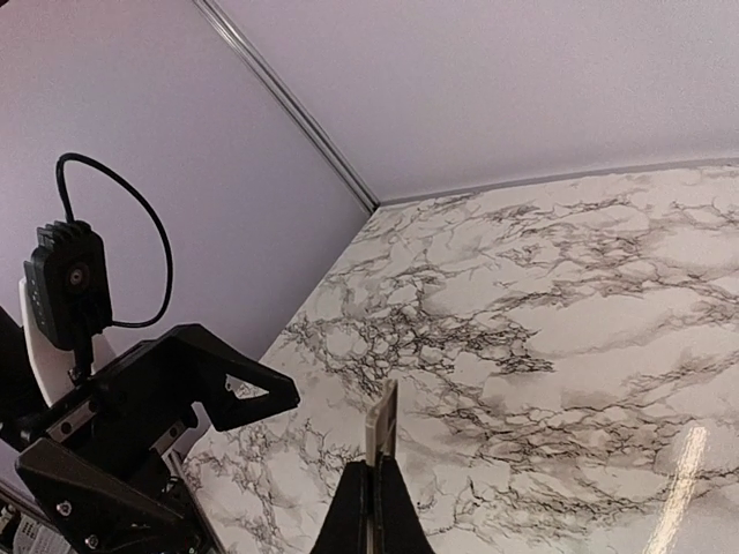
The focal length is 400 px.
Using depth, how far is point (75,77) from point (415,139) (meters)?
0.689 m

For this image, determine the depth of point (583,410). I need it in meters.
0.303 m

Does the gap between the lens and point (513,120) exceed 1 m? (Y/N)
N

Compute the norm of the vector from point (639,96) to point (667,354). I need it in meters.
0.344 m

How far does point (667,354) lie from the point of view of this shot (meters)?
0.278 m

